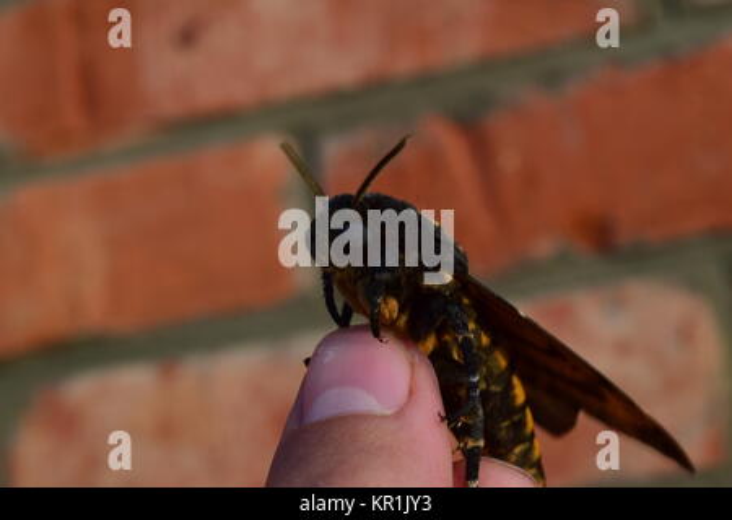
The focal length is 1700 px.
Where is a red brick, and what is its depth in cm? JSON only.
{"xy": [244, 426], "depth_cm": 53.9}
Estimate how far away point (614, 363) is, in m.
0.510
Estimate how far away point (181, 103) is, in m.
0.547
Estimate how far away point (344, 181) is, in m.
0.522
